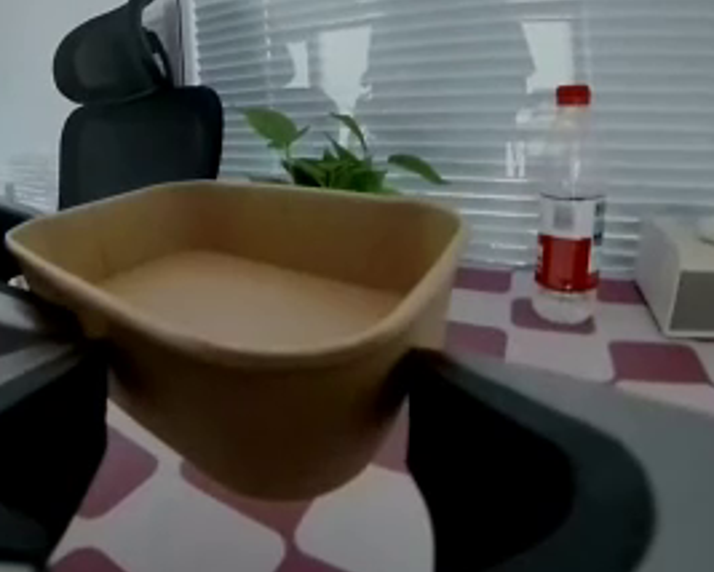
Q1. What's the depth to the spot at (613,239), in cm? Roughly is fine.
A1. 51 cm

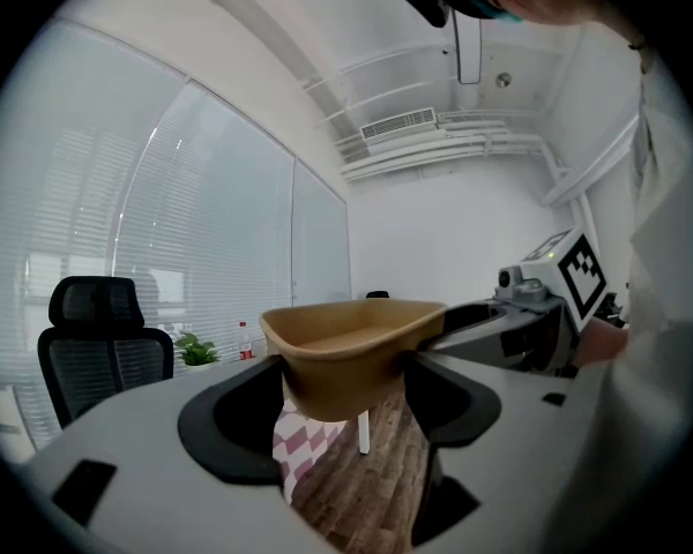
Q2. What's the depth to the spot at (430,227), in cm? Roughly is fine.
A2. 212 cm

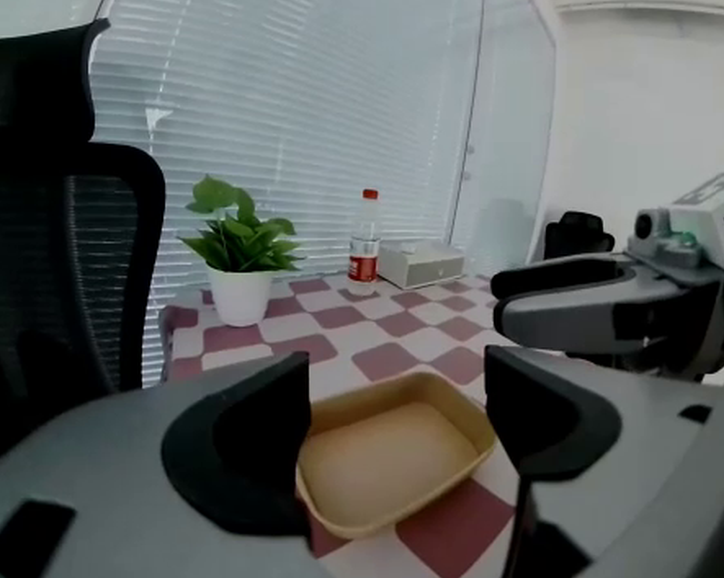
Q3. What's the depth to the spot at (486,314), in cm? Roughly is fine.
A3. 49 cm

